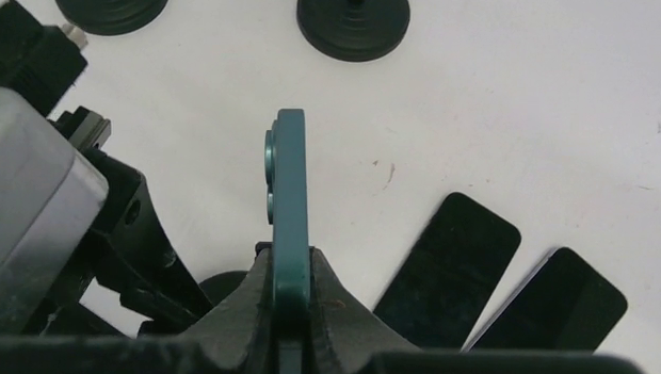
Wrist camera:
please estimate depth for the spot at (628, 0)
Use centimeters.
roughly 51 cm
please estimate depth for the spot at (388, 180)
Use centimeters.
roughly 41 cm
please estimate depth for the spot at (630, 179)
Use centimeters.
roughly 43 cm
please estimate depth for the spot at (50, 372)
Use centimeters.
roughly 3 cm
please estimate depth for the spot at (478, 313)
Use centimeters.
roughly 37 cm
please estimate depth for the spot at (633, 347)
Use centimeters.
roughly 38 cm
